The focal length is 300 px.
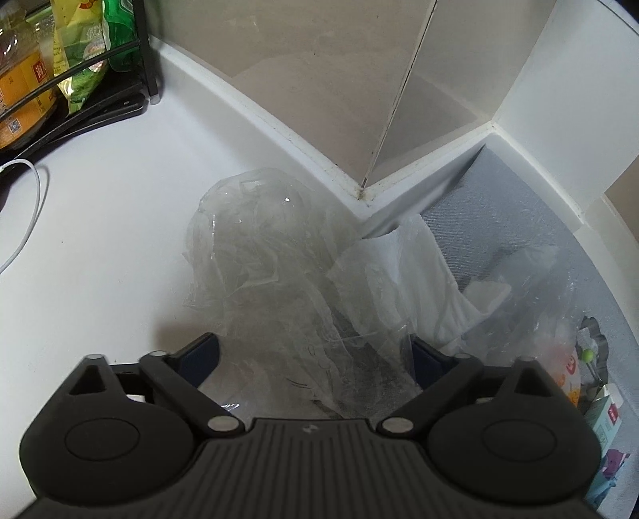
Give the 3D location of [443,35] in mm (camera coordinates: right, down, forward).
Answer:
(52, -96, 86)

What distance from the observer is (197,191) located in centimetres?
22.3

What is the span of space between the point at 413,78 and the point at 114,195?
0.245 metres

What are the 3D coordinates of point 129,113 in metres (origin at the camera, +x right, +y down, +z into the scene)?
(-0.211, -0.174, 0.254)

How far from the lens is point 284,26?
0.401ft

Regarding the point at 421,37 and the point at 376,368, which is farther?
the point at 376,368

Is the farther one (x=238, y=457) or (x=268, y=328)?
(x=268, y=328)

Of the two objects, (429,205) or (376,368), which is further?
(429,205)

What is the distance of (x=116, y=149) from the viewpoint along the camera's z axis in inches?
9.26

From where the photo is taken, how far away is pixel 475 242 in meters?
0.214

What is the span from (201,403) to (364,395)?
0.361 ft

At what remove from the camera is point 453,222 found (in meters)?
0.217

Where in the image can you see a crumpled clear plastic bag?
(264,256)

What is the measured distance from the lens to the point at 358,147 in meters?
0.149

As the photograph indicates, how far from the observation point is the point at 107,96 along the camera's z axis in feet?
0.756

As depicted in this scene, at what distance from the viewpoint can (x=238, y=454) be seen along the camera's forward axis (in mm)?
50

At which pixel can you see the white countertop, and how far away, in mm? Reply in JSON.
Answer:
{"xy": [100, 240], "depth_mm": 191}

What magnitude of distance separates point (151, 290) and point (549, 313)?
32.0 centimetres

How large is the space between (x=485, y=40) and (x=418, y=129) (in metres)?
0.070

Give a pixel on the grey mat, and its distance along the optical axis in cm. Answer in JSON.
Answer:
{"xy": [499, 200], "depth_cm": 23.5}
